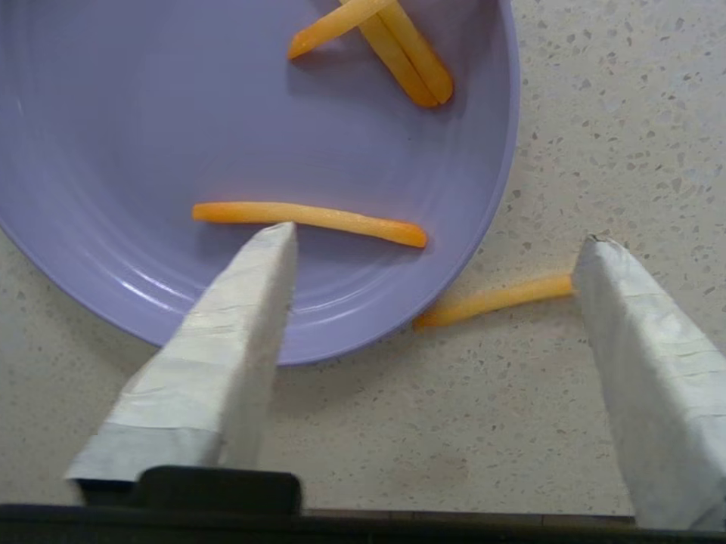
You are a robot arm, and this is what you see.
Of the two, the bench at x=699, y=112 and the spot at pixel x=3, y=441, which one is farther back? The spot at pixel x=3, y=441.
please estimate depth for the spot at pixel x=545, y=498 9.4 inches.
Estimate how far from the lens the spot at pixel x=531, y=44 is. 6.4 inches.
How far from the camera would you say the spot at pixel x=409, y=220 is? 7.6 inches.
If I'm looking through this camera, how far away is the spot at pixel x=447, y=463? 9.3 inches.
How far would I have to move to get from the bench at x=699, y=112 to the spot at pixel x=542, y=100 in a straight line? 2.2 inches.
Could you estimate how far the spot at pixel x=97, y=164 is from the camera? 7.8 inches.
